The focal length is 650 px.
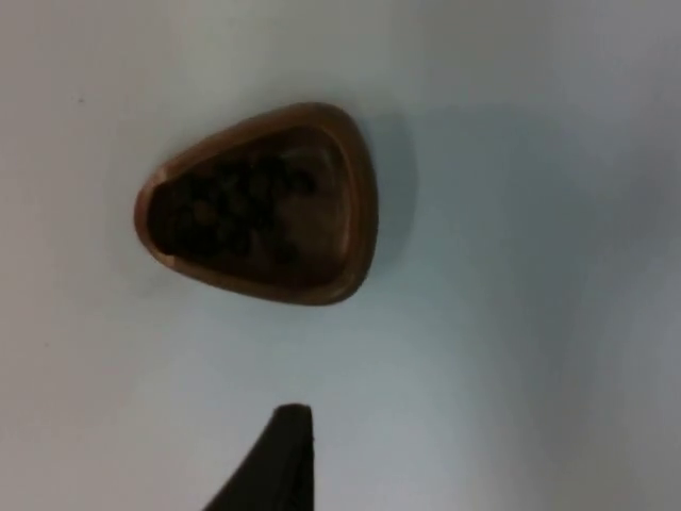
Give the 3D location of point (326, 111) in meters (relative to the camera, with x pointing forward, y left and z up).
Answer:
(0.244, 0.005, 0.061)

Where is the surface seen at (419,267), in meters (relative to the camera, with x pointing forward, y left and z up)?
(0.262, -0.032, 0.003)

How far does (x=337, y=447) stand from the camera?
27.1 cm

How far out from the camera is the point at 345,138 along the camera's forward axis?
240mm

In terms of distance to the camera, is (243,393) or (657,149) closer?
(657,149)

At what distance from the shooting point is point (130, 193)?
0.272 meters

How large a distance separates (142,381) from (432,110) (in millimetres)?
165

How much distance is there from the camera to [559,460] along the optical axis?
0.262 meters

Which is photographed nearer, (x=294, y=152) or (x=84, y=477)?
(x=294, y=152)

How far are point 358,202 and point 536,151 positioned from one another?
7.3 cm

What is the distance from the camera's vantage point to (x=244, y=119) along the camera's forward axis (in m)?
0.264

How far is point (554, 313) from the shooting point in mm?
258

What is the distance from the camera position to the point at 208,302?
27.2cm

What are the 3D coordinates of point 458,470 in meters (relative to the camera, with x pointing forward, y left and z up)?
(0.267, -0.048, -0.080)

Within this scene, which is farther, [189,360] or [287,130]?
[189,360]

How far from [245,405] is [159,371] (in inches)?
1.56

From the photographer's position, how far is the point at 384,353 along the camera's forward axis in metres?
0.266

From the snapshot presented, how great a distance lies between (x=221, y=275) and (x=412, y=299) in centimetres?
7.7

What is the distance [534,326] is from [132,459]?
7.02 inches

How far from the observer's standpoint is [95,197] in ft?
0.898

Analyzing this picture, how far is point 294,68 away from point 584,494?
0.677 ft
